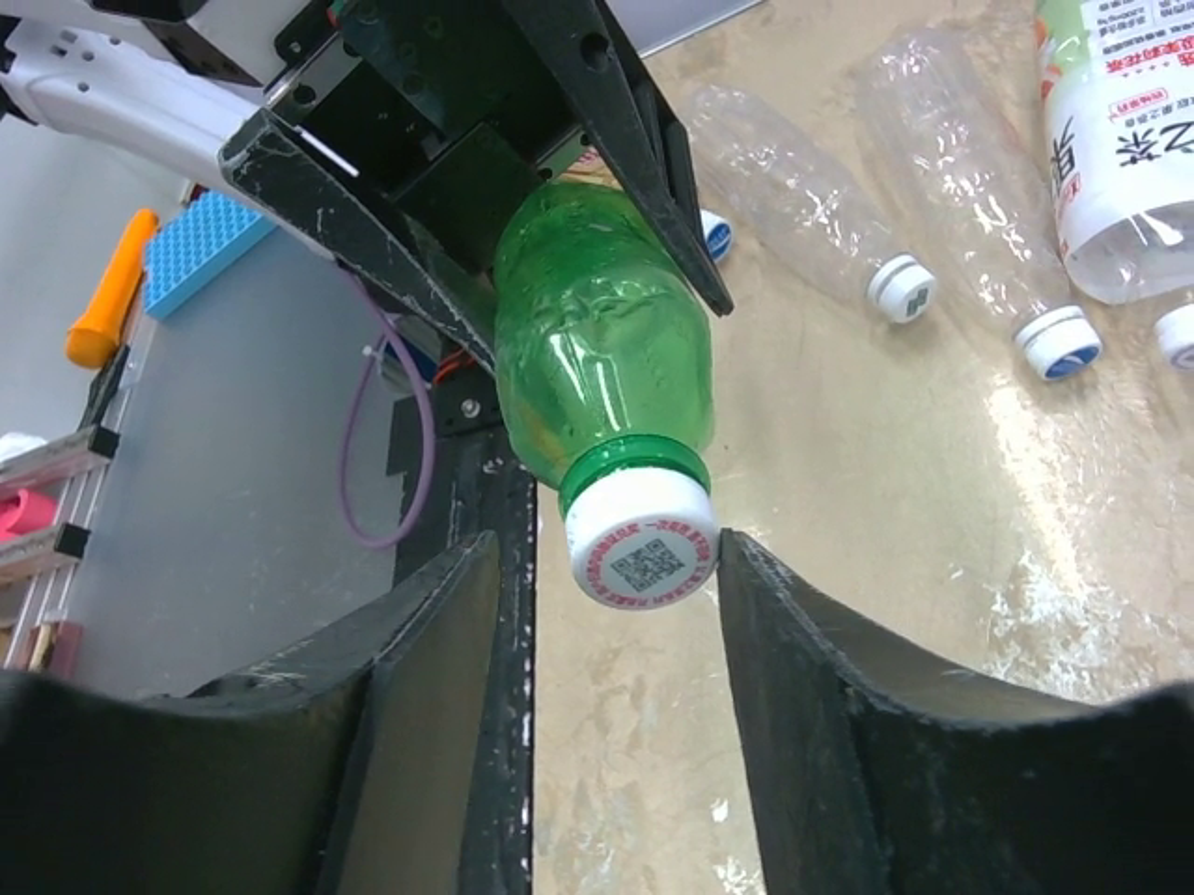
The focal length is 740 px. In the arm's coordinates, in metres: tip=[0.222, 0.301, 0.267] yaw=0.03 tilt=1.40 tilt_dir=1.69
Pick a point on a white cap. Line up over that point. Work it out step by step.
White cap: pixel (644, 536)
Spot straight below the gripper: (604, 547)
Offset right in the image ≈ 0.012 m
Offset up in the image ≈ -0.003 m
Image right, in the arm's axes = (cos(yaw), sin(yaw)) = (cos(0.03), sin(0.03)) = (1.000, 0.030)
Image up, in the arm's axes = (-sin(yaw), cos(yaw)) = (-0.030, 1.000)
Move = offset right × image right + offset up × image up = 0.012 × (1.000, 0.030) + (-0.003) × (-0.030, 1.000) = (0.012, -0.003) m
Goal = tip + move = (0.222, 0.301) + (0.012, -0.003) = (0.234, 0.298) m
Distance to move = √(0.012² + (-0.003)²) = 0.012 m
Already lined up (within 0.02 m)? 0.012 < 0.02, so yes
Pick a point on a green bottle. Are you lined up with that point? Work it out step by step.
Green bottle: pixel (603, 327)
Spot straight below the gripper: (604, 547)
Offset right in the image ≈ 0.003 m
Offset up in the image ≈ 0.049 m
Image right, in the arm's axes = (cos(yaw), sin(yaw)) = (cos(0.03), sin(0.03)) = (1.000, 0.030)
Image up, in the arm's axes = (-sin(yaw), cos(yaw)) = (-0.030, 1.000)
Move = offset right × image right + offset up × image up = 0.003 × (1.000, 0.030) + 0.049 × (-0.030, 1.000) = (0.002, 0.049) m
Goal = tip + move = (0.222, 0.301) + (0.002, 0.049) = (0.224, 0.350) m
Distance to move = √(0.002² + 0.049²) = 0.049 m
Lined up (within 0.02 m)? 0.049 ≥ 0.02, so no
